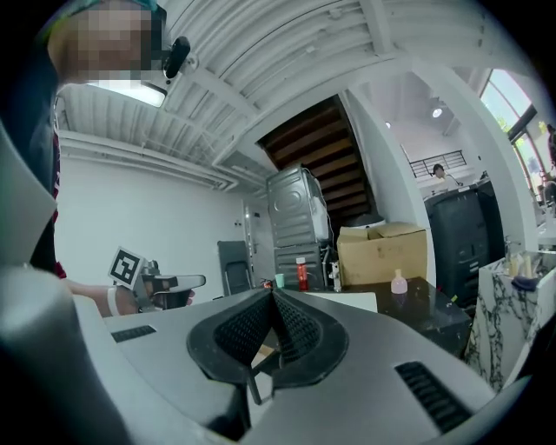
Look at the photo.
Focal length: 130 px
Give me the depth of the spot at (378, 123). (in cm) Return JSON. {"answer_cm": 83}
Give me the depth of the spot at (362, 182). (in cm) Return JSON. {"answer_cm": 200}
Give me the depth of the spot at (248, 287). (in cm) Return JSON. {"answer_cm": 242}
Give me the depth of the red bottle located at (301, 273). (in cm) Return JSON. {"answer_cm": 84}
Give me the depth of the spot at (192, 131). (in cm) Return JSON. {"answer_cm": 150}
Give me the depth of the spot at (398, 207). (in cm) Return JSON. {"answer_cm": 101}
